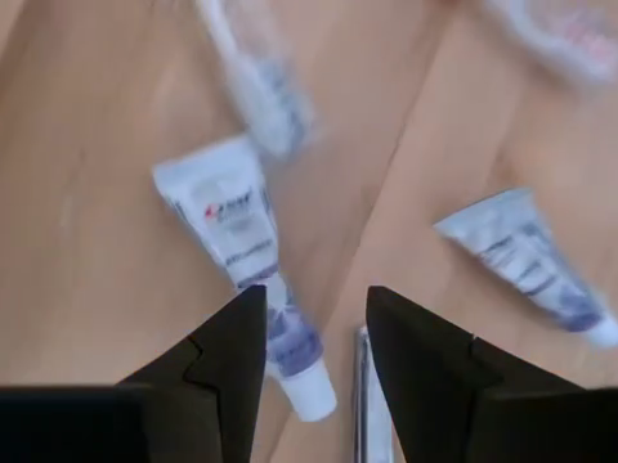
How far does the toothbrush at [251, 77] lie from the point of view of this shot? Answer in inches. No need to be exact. 6
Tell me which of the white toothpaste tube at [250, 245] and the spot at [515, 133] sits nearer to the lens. white toothpaste tube at [250, 245]
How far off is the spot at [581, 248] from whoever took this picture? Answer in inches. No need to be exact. 8
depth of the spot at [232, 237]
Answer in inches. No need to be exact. 5
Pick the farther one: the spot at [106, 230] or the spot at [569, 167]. spot at [569, 167]
